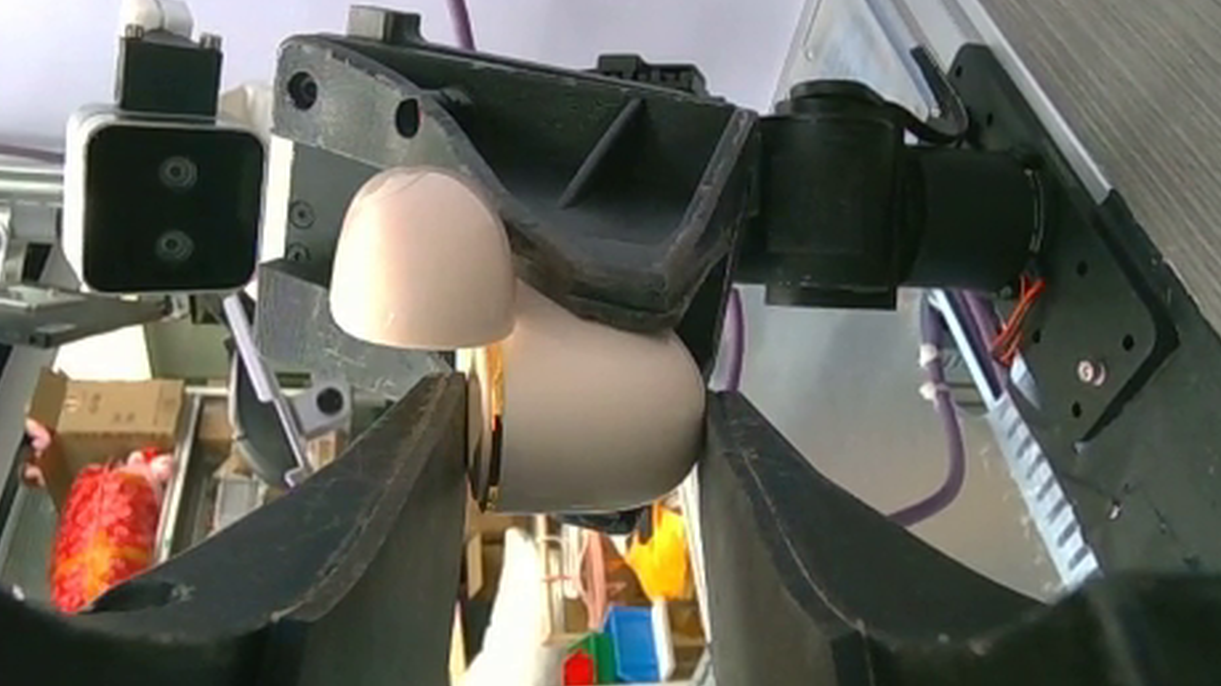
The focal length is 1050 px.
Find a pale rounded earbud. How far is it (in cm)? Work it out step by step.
Location: (424, 275)
Edges: (336, 259), (509, 259)
Size in the image = 509 − 336 = 173 px
Actual size ≈ 2.1 cm
Distance from the camera = focal length × actual size ÷ size in the image = 1050 × 2.1 ÷ 173 = 12.7 cm
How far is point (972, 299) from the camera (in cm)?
50.3
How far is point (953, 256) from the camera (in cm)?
42.8
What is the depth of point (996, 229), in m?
0.426
